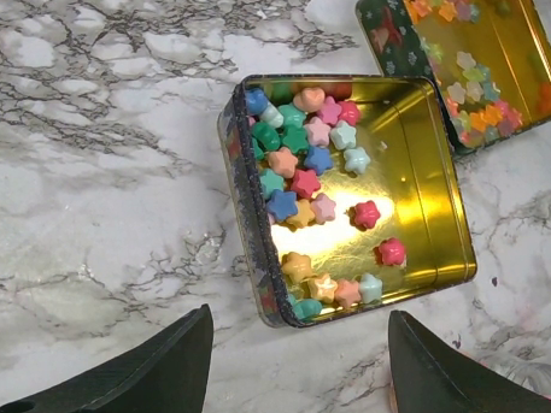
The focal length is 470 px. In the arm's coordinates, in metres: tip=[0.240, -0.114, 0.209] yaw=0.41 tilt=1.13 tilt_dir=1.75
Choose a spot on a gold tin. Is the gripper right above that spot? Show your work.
Gold tin: at (409, 180)
Where the gripper would land: (182, 340)
Error right in the image ≈ 0.182 m
Error up in the image ≈ 0.141 m
Image right, in the arm's axes = (cos(yaw), sin(yaw)) = (cos(0.41), sin(0.41)) = (0.917, 0.399)
Image up, in the arm's axes = (-sin(yaw), cos(yaw)) = (-0.399, 0.917)
Move = error right * image right + error up * image up = 0.182 * (0.917, 0.399) + 0.141 * (-0.399, 0.917) = (0.111, 0.202) m
New position = tip + move = (0.240, -0.114) + (0.111, 0.202) = (0.351, 0.088) m
Distance to move = sqrt(0.111^2 + 0.202^2) = 0.230 m
Lined up (within 0.02 m)? 0.230 >= 0.02, so no
